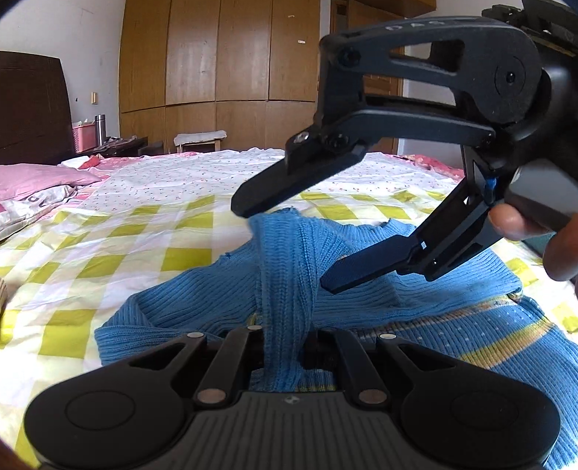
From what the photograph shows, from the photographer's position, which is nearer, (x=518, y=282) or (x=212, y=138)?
(x=518, y=282)

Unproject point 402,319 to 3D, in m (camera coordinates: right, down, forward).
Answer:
(0.096, 0.070, 0.211)

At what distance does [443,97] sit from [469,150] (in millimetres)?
2933

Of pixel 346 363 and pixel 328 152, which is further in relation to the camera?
pixel 328 152

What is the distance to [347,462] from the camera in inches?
1.47

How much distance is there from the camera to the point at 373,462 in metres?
0.037

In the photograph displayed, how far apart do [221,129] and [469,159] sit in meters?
2.258

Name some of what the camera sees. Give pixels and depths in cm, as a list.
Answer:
- small blue knit sweater [418, 301]: 22.8 cm
- checked bedsheet [116, 253]: 30.8 cm

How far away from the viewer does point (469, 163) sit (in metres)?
0.119

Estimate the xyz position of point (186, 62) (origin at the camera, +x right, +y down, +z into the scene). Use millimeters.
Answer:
(-835, -1422, 1809)

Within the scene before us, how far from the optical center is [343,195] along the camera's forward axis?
0.579 metres

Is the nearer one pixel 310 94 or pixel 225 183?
pixel 225 183

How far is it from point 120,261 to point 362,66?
0.323 m

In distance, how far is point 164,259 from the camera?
0.957ft

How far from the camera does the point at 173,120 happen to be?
78.79 inches

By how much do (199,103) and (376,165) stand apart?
1709 mm

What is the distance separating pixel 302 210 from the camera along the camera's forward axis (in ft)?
1.544

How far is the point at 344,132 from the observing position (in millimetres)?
89
